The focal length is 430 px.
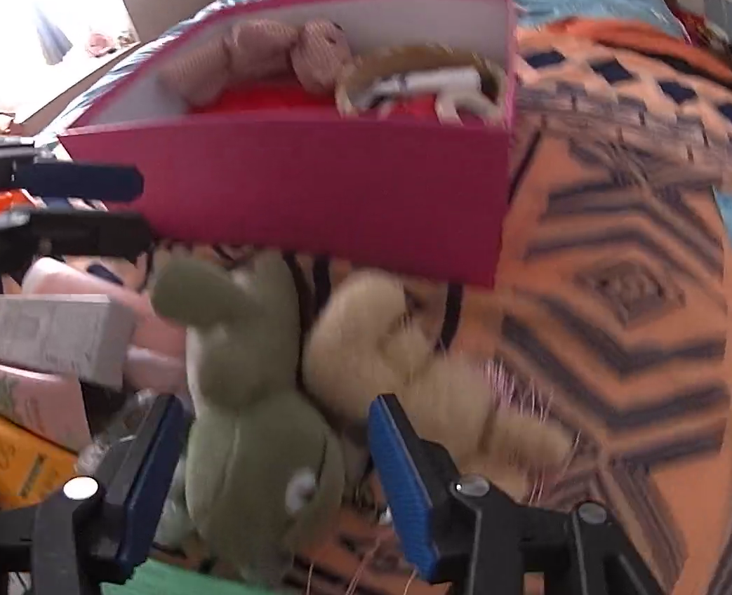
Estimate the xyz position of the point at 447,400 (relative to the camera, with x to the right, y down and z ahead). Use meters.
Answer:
(0.033, 0.040, 0.166)

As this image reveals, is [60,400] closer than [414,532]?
No

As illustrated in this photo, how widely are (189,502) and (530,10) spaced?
1219mm

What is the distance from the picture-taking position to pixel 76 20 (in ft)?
5.99

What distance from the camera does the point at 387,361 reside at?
16.7 centimetres

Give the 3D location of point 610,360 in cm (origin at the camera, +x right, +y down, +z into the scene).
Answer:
(13.4, 3.3, 20.5)

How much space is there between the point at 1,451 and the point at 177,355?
0.14 m

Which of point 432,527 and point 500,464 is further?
point 500,464

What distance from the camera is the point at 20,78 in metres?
1.69

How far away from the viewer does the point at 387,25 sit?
1.149 feet

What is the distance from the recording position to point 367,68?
1.155 feet

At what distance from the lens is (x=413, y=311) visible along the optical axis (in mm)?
236

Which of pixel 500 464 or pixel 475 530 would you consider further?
pixel 500 464

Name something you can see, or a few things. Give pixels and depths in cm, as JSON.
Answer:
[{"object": "white box", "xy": [59, 333], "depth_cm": 20.6}, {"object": "orange tube", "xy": [11, 459], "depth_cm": 18.3}, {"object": "pink bottle", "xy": [24, 396], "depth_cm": 19.9}, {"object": "beige plush toy", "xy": [403, 362], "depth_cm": 16.9}, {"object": "green plush frog", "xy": [250, 452], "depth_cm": 13.9}]

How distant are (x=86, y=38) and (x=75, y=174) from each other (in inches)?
113.10

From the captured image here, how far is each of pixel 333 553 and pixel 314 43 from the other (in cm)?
37.8

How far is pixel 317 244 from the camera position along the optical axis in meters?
0.25

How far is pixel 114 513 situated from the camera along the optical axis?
56mm
